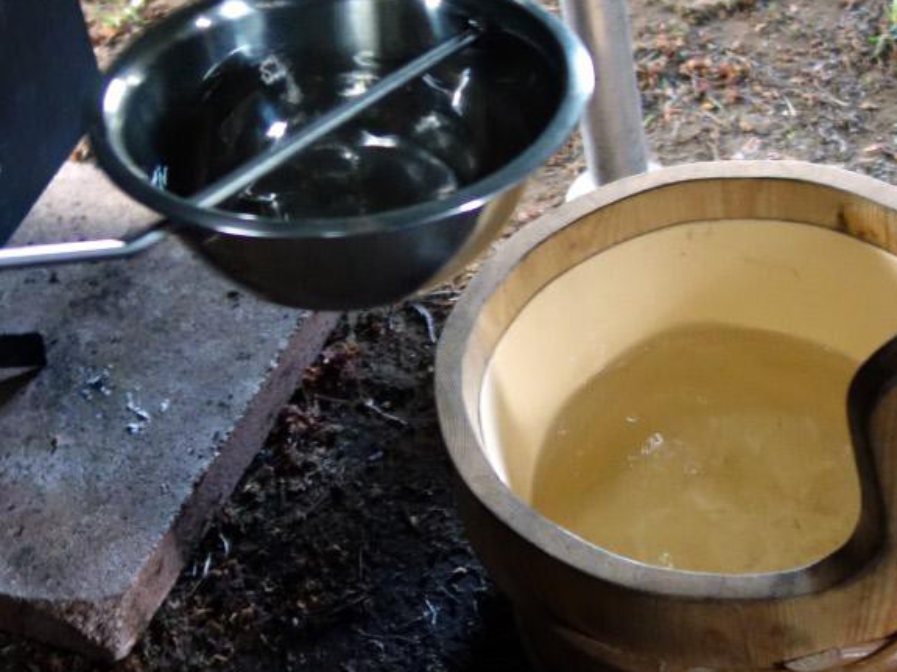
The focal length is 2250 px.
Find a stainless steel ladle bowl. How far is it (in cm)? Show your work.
Position in the image: (362, 168)
Edges: (92, 148), (590, 94)
Size in the image = sqrt((590 - 92)^2 + (148 - 94)^2) = 501 px
Actual size: about 19.5 cm
Distance = focal length * actual size / size in the image = 2250 * 19.5 / 501 = 87.6 cm
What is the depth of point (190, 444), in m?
1.134
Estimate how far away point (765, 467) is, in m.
1.035
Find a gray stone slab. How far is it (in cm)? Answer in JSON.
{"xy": [83, 434], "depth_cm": 114.5}
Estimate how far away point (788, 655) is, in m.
0.875
